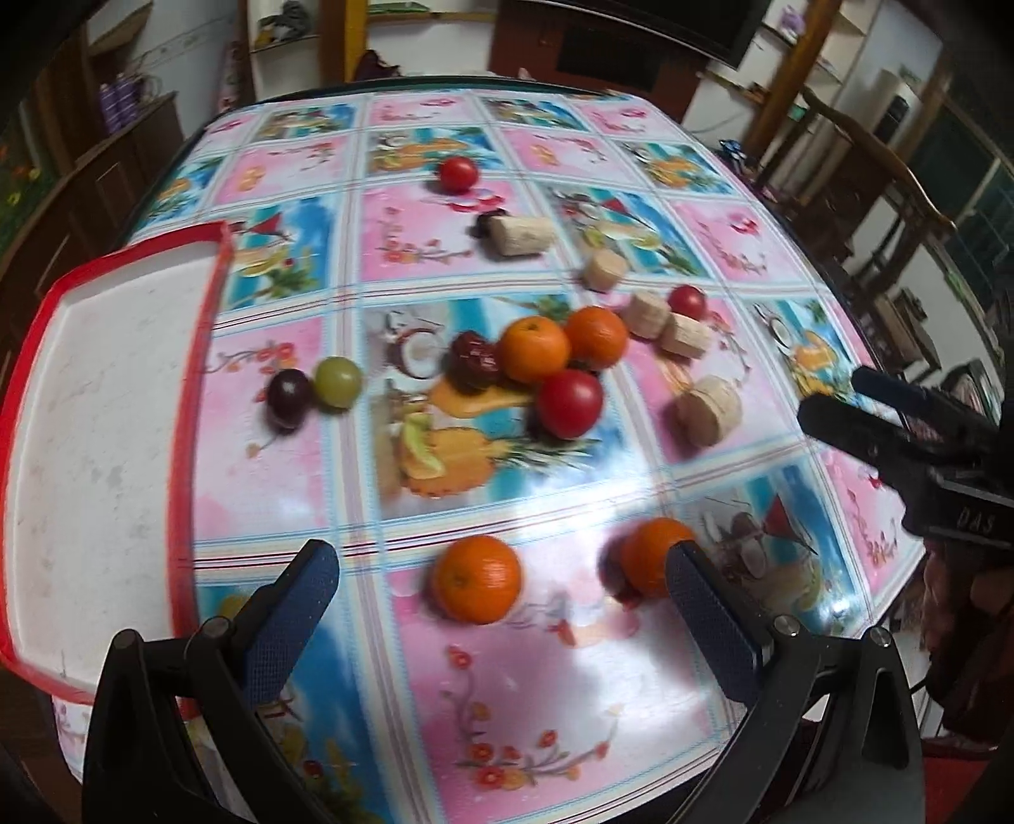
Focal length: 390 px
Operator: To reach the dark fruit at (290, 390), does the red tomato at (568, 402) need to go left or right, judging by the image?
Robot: Left.
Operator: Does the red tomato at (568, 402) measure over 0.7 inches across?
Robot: Yes.
